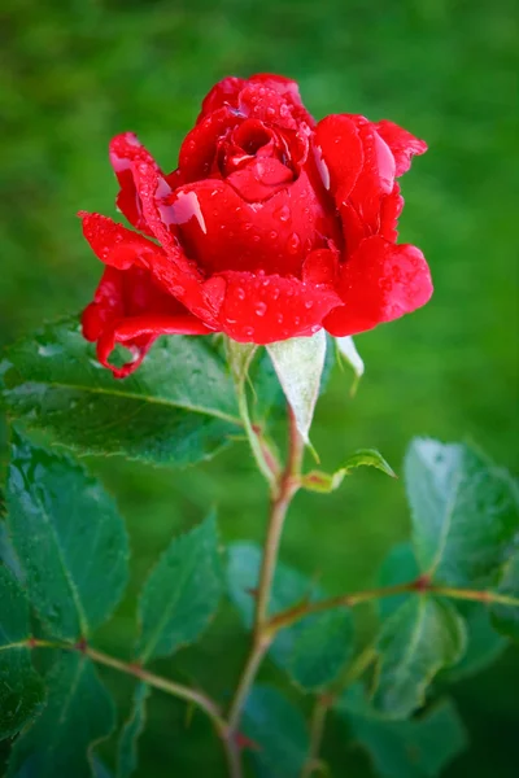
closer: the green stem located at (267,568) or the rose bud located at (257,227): The rose bud
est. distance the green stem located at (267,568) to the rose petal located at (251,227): 101 mm
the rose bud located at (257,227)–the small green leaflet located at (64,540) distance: 103 mm
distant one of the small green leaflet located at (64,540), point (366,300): The small green leaflet located at (64,540)
